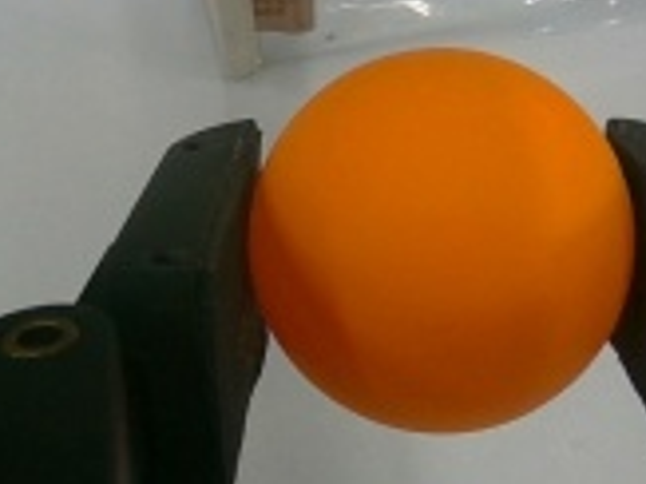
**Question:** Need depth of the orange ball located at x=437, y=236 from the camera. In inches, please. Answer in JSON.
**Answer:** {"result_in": 3.4}

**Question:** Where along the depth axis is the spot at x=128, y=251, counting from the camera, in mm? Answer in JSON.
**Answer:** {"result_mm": 80}

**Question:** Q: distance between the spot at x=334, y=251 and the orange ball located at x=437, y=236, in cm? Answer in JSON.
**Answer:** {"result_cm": 1.1}

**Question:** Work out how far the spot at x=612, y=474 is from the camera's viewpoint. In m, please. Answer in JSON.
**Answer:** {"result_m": 0.259}

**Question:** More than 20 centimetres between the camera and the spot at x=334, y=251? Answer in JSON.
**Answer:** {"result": false}

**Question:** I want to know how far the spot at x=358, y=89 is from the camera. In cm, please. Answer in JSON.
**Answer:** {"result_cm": 9.7}

